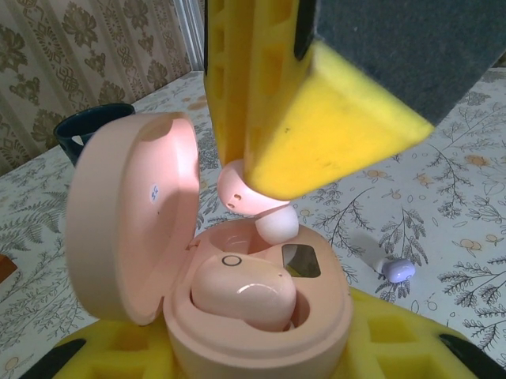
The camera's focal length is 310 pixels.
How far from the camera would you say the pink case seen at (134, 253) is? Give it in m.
~0.063 metres
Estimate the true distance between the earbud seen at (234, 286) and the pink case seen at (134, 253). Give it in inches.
~0.9 inches
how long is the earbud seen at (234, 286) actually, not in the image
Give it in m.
~0.020 metres
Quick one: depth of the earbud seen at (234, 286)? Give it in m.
~0.057 metres
